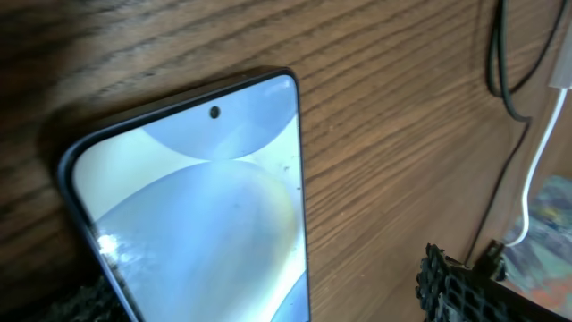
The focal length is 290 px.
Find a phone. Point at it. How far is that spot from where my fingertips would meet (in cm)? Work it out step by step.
Where the fingertips would meet: pixel (283, 264), depth: about 9.5 cm
Phone: pixel (181, 179), depth: about 8.5 cm
Ahead = object depth - fingertip depth = 8.5 - 9.5 = -1.0 cm
Right of the fingertips: about -3.0 cm
Down from the fingertips: about -2.8 cm
Straight-line distance = sqrt(ahead^2 + right^2 + down^2) = sqrt((-1.0)^2 + (-3.0)^2 + (-2.8)^2) = 4.2 cm
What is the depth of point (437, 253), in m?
0.09
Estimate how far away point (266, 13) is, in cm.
9.5
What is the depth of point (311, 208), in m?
0.15
